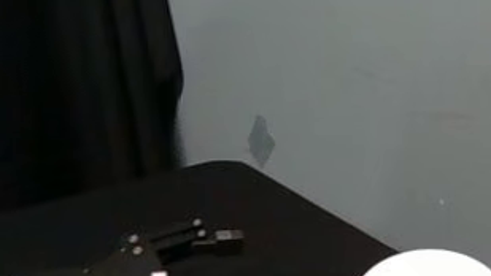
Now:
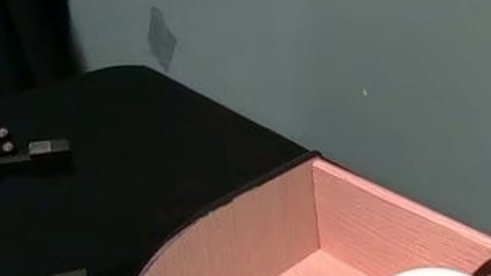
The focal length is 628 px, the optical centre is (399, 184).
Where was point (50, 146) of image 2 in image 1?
[230, 235]
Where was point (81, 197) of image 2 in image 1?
[200, 273]
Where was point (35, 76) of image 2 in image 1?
[144, 164]
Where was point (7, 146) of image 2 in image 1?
[201, 233]
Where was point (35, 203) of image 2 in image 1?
out of view
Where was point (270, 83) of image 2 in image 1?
[358, 188]
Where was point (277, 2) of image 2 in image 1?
[374, 124]
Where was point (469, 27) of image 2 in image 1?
out of view
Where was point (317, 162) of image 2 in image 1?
hidden
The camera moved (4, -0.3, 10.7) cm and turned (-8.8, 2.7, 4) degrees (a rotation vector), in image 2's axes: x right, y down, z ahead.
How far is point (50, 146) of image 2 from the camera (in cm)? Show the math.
Match in image 1: (230, 235)
Lens distortion: small
Corrected for the turn = (230, 235) rotated by (8.8, -2.7, -4) degrees = (199, 151)
Shift in x = 199 − 50 = 149 px
Pixels from centre = 199 − 399 = -200 px
Depth = (focal length × move right − pixels from centre × move ahead) ÷ shift = (628 × 4 − (-200) × 10.7) ÷ 149 = (2512 − (-2140)) ÷ 149 = 4652 ÷ 149 = 31.2 cm
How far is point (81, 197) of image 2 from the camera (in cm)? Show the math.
Match in image 1: (200, 273)
Lens distortion: small
Corrected for the turn = (200, 273) rotated by (8.8, -2.7, -4) degrees = (173, 191)
Shift in x = 173 − 81 = 92 px
Pixels from centre = 173 − 399 = -226 px
Depth = (focal length × move right − pixels from centre × move ahead) ÷ shift = (628 × 4 − (-226) × 10.7) ÷ 92 = (2512 − (-2418.2)) ÷ 92 = 4930.2 ÷ 92 = 53.6 cm
